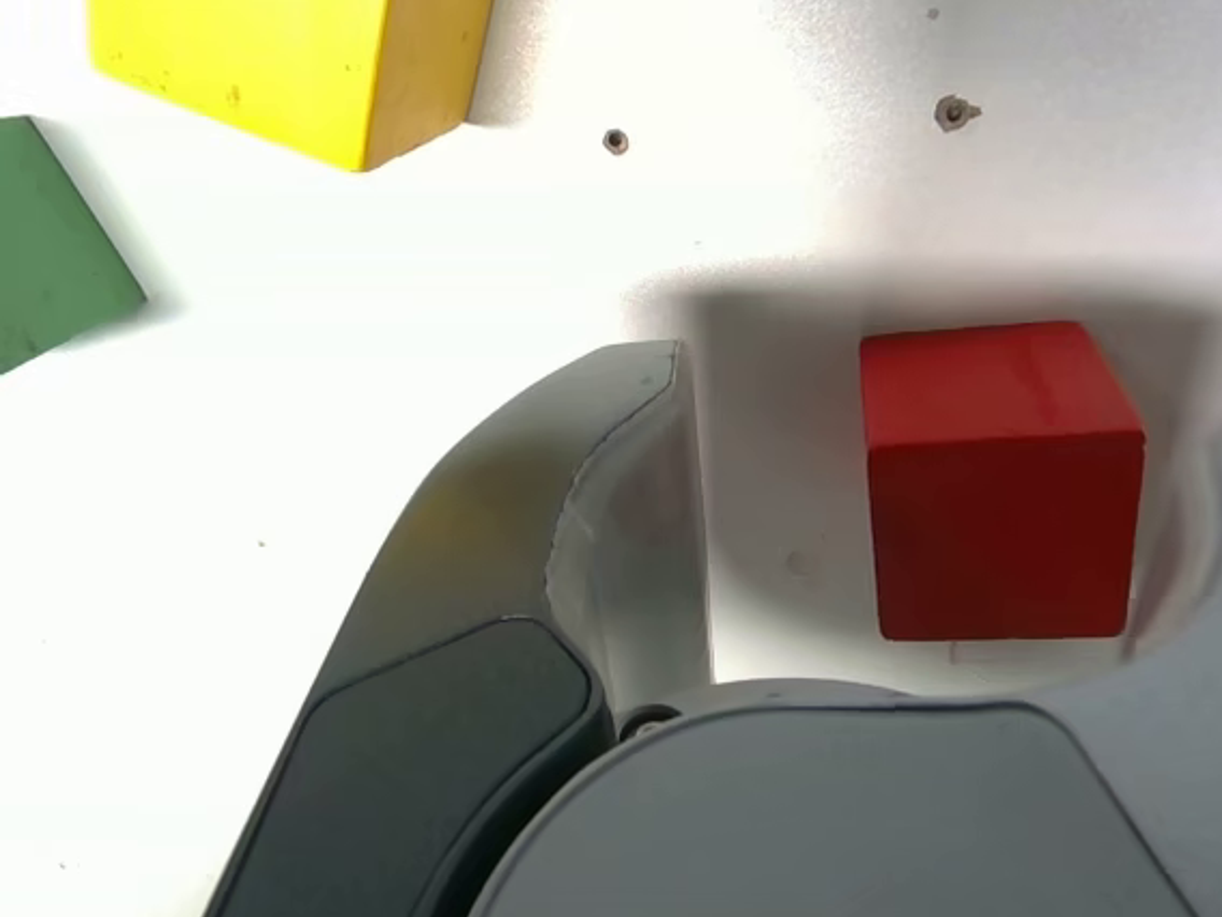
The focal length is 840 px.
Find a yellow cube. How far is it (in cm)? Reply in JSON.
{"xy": [323, 29], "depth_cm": 10.9}
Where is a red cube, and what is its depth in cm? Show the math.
Position in the image: (1001, 427)
Opposite edges: (869, 493), (1142, 475)
Apparent span = √((1142 - 869)² + (493 - 475)²) = 274 px
True span ≈ 3.7 cm
Depth = focal length · true span / apparent span = 840 · 3.7 / 274 = 11.3 cm
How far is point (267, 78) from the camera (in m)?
0.11
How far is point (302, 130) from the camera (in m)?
0.12
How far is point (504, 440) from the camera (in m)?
0.10
